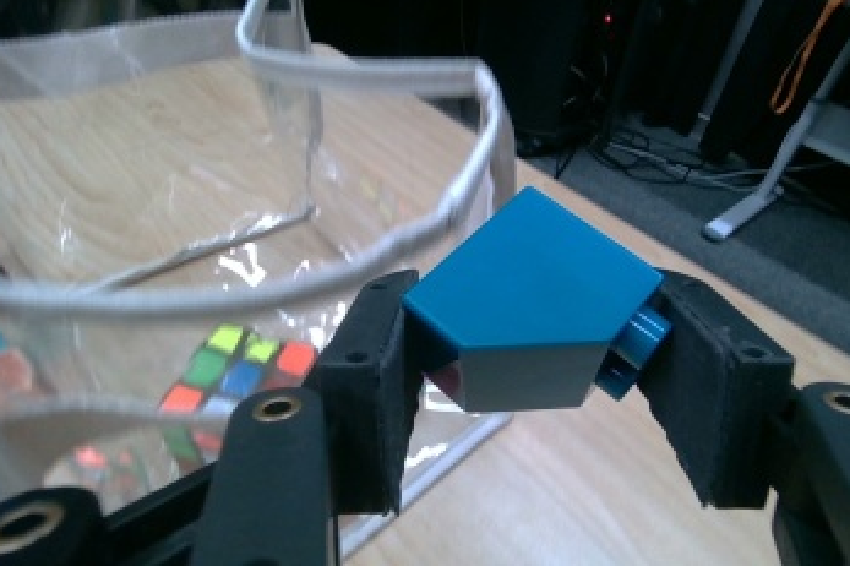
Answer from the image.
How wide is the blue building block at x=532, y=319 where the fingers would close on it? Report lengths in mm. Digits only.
38

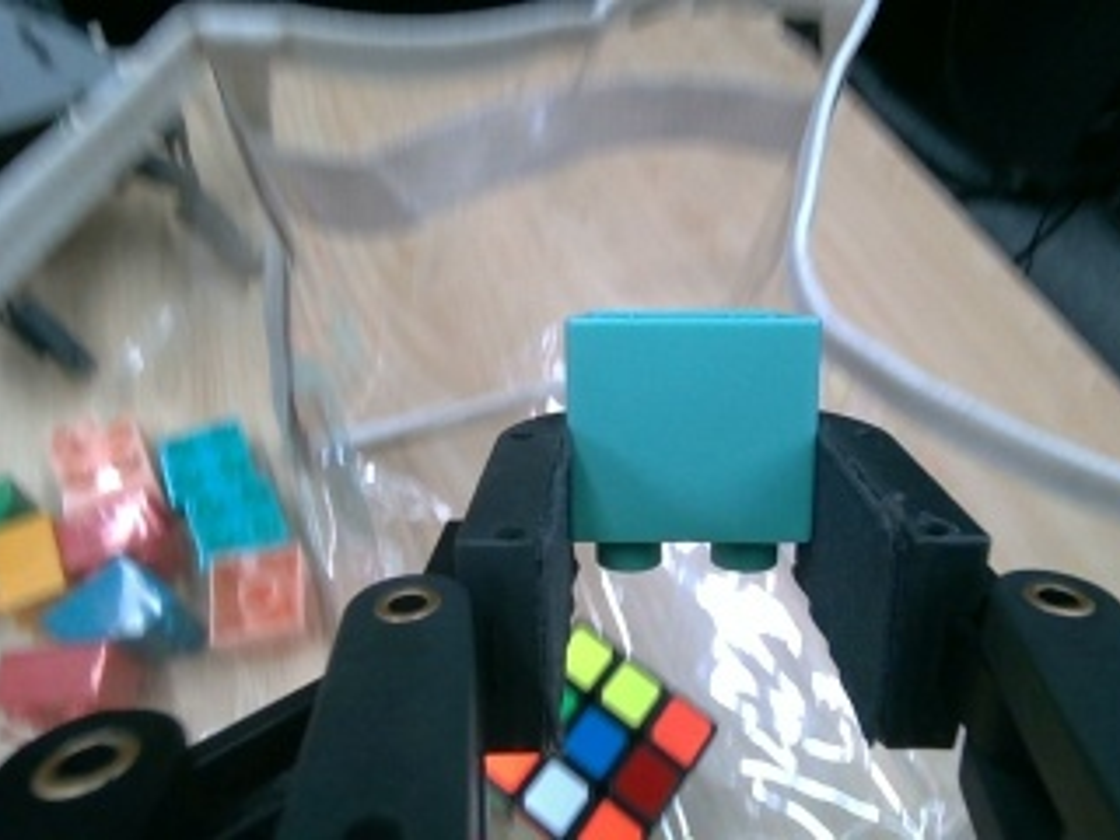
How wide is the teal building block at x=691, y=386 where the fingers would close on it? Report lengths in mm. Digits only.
29

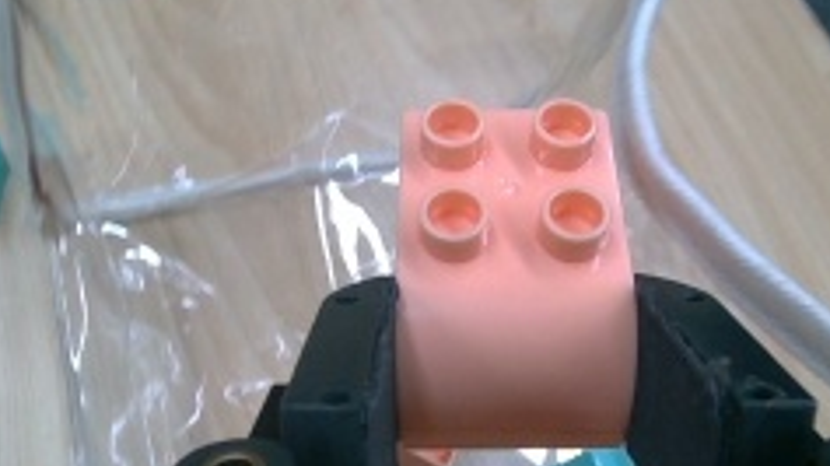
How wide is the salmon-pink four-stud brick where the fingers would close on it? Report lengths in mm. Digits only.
26

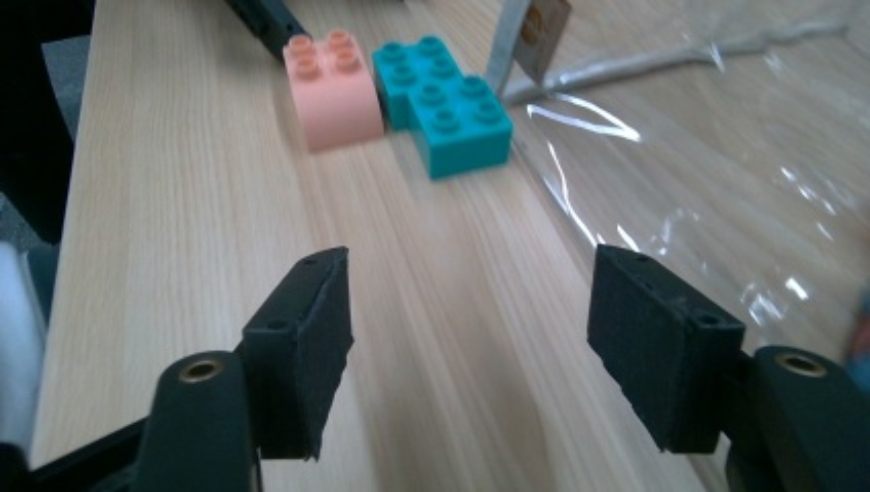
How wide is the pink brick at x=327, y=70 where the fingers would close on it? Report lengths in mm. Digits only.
30

